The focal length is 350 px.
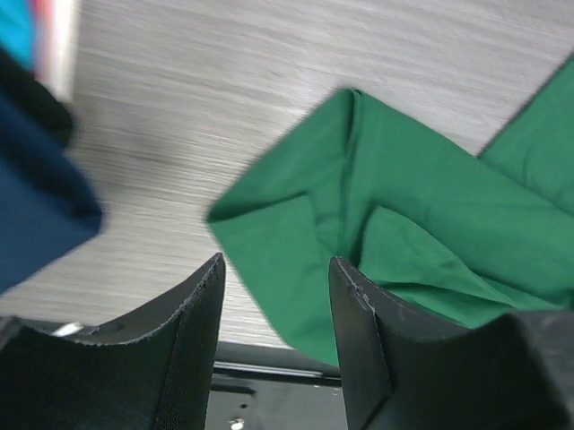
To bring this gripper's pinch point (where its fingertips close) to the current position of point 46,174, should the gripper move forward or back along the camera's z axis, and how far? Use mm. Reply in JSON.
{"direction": "forward", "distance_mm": 41}

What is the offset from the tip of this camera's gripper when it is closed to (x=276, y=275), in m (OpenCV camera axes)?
(-0.007, 0.033, 0.162)

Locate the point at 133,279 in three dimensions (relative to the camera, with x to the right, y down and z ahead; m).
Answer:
(-0.137, 0.056, 0.310)

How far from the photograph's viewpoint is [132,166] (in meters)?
0.284

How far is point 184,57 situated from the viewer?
0.874 feet

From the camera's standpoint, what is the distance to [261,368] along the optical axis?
355 millimetres

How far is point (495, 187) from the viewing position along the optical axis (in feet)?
1.031

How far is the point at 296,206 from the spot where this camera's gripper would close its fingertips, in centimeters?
15.1

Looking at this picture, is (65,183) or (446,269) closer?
(65,183)

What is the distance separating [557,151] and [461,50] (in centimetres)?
13.5

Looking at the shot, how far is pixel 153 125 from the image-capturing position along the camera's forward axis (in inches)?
10.91

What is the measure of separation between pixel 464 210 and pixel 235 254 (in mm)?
207

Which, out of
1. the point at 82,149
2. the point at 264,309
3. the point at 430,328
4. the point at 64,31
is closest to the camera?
the point at 430,328

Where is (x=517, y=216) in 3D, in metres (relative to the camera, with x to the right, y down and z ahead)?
(0.212, -0.001, 0.321)

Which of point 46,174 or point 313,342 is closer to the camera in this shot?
point 46,174

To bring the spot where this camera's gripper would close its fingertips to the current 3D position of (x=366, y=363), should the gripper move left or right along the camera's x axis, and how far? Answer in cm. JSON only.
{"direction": "right", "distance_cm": 2.3}

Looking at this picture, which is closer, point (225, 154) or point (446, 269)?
point (225, 154)

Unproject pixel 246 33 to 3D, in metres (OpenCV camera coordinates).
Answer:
(-0.032, -0.140, 0.267)

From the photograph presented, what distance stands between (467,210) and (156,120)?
27.7 centimetres

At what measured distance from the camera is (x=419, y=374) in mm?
55

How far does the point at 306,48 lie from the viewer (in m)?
0.275

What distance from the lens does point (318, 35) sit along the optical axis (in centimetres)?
27.3

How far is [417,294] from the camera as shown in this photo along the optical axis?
0.326 metres

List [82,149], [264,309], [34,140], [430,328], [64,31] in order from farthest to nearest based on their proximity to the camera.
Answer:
[264,309], [82,149], [64,31], [34,140], [430,328]

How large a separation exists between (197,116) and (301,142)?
8.6 cm

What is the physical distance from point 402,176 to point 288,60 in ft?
0.444
